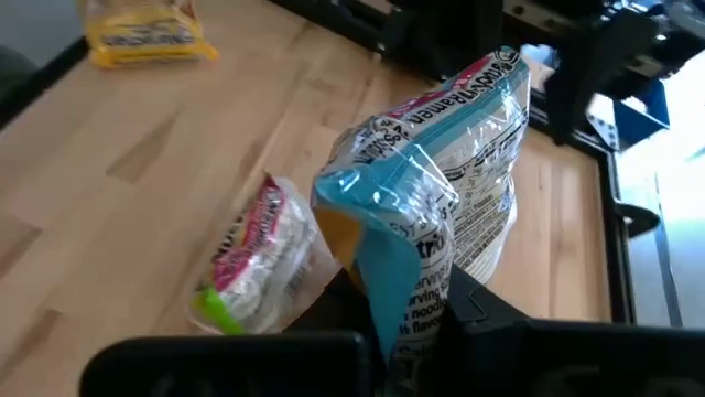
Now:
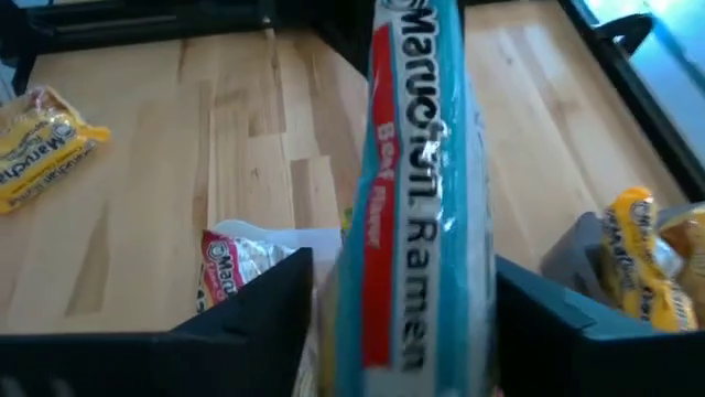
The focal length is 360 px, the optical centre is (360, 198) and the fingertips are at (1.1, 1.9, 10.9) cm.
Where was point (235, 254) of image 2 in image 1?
[282, 206]
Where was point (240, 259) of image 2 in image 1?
[282, 212]
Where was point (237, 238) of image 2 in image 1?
[288, 196]
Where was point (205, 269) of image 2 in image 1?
[254, 204]
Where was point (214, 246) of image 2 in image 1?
[270, 192]
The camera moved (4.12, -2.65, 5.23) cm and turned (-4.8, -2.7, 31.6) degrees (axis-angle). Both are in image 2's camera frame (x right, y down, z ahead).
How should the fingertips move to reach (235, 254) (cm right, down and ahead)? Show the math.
Same point in image 1: (282, 206)
Lens distortion: small
Without the rotation = (282, 206) rotated by (4.8, 2.7, -31.6) degrees = (306, 212)
Parallax in x = 306 - 235 = 71 px
Pixels from centre = 306 - 360 = -54 px
Depth = (focal length × move right - pixels from centre × move ahead) / parallax = (360 × 4.12 - (-54) × 5.23) / 71 = (1483.2 - (-282.42)) / 71 = 1765.62 / 71 = 24.9 cm
Right of the camera = (x - centre x) × depth / focal length = (235 - 360) × 24.9 / 360 = -8.6 cm
Down from the camera = (y - centre y) × depth / focal length = (254 - 198) × 24.9 / 360 = 3.9 cm
Offset = (right, down, depth) - fingertips = (-8.6, 3.9, 24.9) - (1.1, 1.9, 10.9) = (-9.7, 2.0, 14.0) cm
Between the fingers? no
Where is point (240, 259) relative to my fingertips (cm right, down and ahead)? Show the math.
Same point in image 1: (282, 212)
Lens distortion: small
Without the rotation = (282, 212) rotated by (4.8, 2.7, -31.6) degrees = (310, 217)
Parallax in x = 310 - 240 = 70 px
Pixels from centre = 310 - 360 = -50 px
Depth = (focal length × move right - pixels from centre × move ahead) / parallax = (360 × 4.12 - (-50) × 5.23) / 70 = (1483.2 - (-261.5)) / 70 = 1744.7 / 70 = 24.9 cm
Right of the camera = (x - centre x) × depth / focal length = (240 - 360) × 24.9 / 360 = -8.3 cm
Down from the camera = (y - centre y) × depth / focal length = (259 - 198) × 24.9 / 360 = 4.2 cm
Offset = (right, down, depth) - fingertips = (-8.3, 4.2, 24.9) - (1.1, 1.9, 10.9) = (-9.4, 2.3, 14.0) cm
Between the fingers? no
